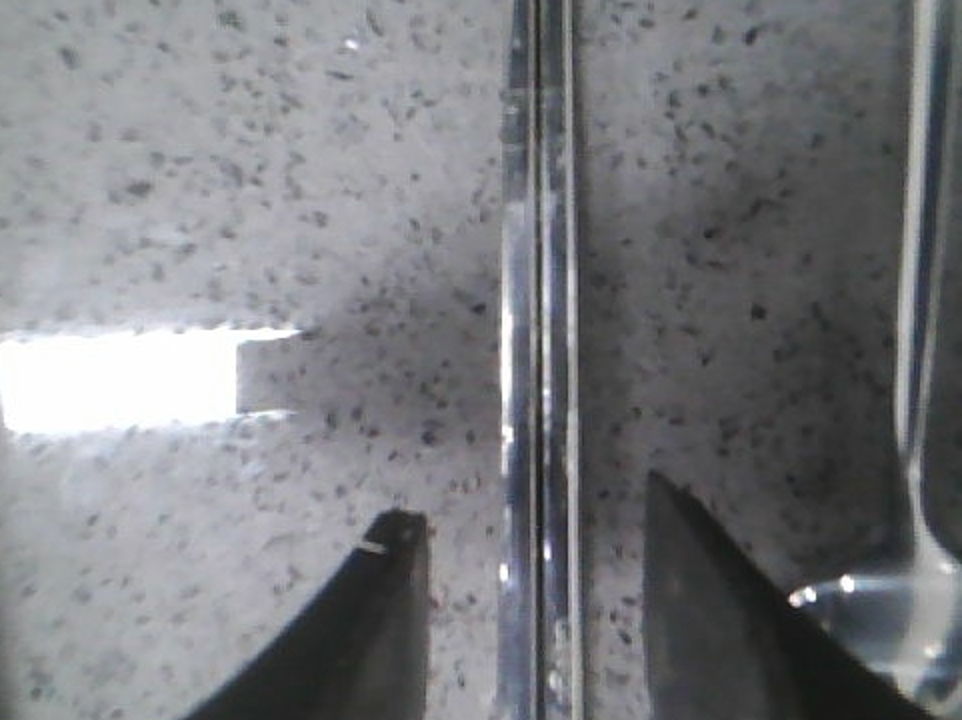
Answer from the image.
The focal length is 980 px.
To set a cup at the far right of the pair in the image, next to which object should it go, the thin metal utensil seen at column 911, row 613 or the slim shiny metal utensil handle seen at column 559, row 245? the thin metal utensil
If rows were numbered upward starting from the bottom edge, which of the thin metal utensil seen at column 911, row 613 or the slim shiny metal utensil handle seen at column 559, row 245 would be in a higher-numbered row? the slim shiny metal utensil handle
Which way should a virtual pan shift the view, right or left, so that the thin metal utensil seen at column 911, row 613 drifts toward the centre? right
